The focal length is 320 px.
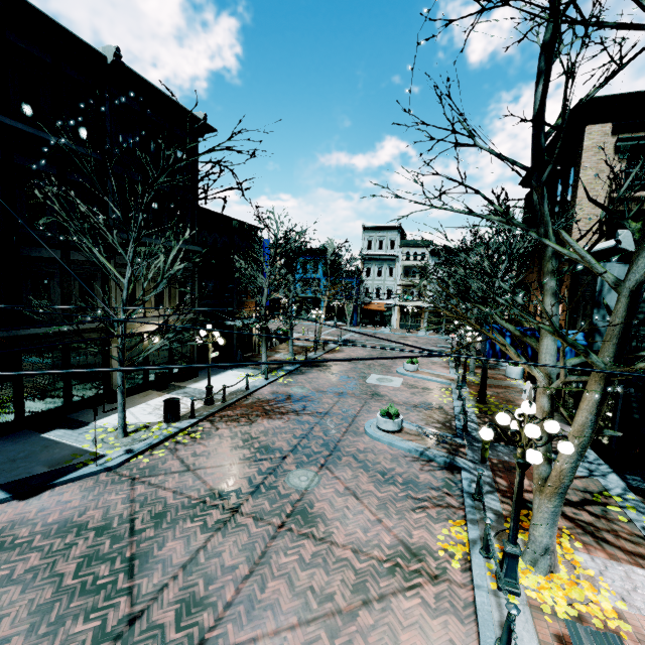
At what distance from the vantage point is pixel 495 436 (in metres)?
12.7

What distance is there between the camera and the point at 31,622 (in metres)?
5.36

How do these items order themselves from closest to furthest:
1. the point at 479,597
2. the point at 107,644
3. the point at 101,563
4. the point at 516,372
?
the point at 107,644 < the point at 479,597 < the point at 101,563 < the point at 516,372

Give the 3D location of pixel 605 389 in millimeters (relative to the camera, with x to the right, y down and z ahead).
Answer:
(4756, 1128, 5426)

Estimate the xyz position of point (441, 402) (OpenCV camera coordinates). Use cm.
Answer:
(619, 415, 1670)

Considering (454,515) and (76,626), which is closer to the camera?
(76,626)

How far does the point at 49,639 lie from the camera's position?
5.12 m

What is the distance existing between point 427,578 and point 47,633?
668 cm

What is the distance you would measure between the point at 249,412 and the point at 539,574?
433 inches

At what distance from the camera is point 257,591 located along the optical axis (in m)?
6.07

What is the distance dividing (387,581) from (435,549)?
1495mm

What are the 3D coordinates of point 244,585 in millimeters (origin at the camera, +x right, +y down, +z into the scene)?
(-1498, 5034, 6184)

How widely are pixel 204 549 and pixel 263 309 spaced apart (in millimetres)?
13551

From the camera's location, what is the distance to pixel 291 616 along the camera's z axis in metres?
5.64

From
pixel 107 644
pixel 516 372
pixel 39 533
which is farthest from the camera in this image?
pixel 516 372

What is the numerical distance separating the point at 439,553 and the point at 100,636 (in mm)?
6455

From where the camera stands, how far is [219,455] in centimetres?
1076

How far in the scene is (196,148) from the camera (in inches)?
698

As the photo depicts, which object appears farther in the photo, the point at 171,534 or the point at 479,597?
the point at 171,534

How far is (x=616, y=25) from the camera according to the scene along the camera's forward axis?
196 inches

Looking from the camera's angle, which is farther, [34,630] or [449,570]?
[449,570]

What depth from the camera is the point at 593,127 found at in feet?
45.8

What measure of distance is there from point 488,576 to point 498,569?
768mm
